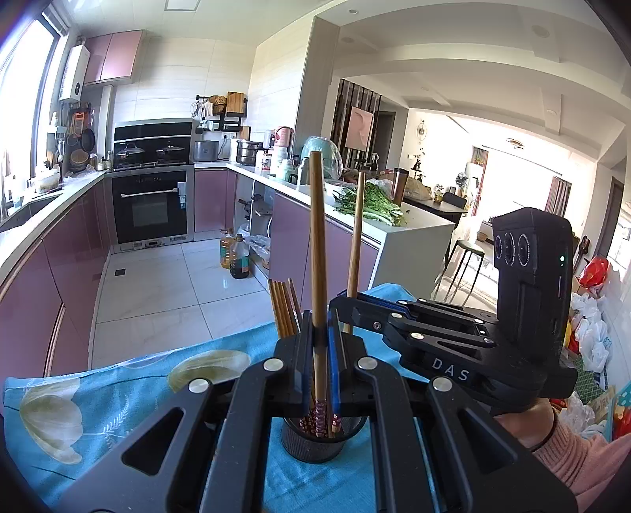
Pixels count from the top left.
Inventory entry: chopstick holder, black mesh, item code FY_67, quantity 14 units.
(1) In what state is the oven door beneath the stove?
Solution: The oven door is shut.
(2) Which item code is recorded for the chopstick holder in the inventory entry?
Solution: FY_67
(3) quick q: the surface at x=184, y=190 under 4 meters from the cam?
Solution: Yes
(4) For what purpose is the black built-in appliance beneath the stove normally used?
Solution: Baking and roasting food.
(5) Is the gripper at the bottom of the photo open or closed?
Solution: The gripper appears to be closed around a chopstick.
